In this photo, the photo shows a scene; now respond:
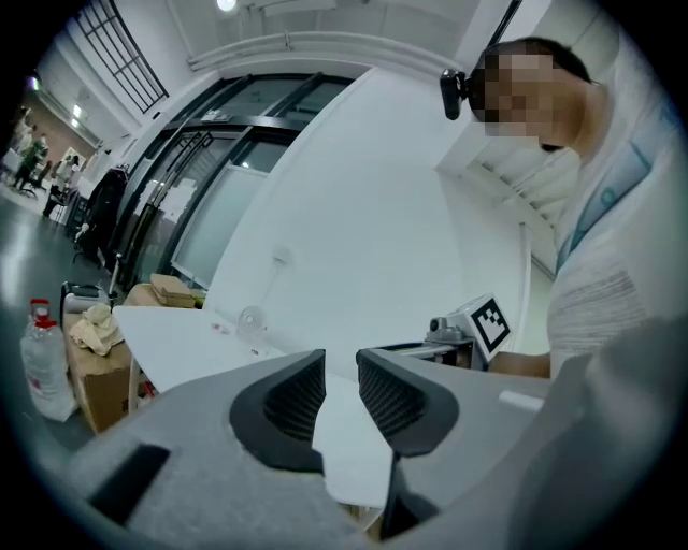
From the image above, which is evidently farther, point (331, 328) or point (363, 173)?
point (363, 173)

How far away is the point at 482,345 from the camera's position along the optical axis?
0.137 metres

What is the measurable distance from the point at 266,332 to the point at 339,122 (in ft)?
5.856

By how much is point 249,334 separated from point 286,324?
0.772 feet

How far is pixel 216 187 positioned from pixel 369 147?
1.650m

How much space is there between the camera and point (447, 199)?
1092 millimetres

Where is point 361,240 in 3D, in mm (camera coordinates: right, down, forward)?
(112, -194, 988)

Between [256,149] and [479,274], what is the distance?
266.7cm

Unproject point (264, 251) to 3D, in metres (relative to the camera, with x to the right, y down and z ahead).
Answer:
(-0.485, -0.121, 0.941)

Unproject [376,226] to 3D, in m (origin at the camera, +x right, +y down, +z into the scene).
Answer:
(0.213, -0.292, 1.009)

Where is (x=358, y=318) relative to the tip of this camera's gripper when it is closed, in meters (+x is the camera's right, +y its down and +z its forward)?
(0.078, 0.219, 0.801)

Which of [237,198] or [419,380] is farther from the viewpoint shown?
[237,198]

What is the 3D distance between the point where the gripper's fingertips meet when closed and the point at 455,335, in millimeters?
139

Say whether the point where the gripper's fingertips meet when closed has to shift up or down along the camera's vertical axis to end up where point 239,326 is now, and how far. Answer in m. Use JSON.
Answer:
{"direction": "down", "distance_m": 0.216}

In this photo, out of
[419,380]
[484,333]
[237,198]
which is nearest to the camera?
[419,380]

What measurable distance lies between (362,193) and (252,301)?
995mm

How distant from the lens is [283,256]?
3.093ft

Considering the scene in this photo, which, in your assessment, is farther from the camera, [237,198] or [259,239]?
[237,198]

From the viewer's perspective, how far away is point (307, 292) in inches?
36.15

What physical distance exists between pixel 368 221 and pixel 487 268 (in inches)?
39.87

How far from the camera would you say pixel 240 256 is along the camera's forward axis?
3.033 ft

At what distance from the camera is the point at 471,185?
3.752 ft

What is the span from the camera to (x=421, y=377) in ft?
0.213

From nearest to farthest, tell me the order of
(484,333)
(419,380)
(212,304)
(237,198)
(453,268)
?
(419,380), (484,333), (212,304), (453,268), (237,198)

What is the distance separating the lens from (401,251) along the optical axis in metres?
0.993

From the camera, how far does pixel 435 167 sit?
1127mm

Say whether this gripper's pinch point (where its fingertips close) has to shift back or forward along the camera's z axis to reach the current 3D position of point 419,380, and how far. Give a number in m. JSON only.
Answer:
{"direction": "back", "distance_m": 0.047}
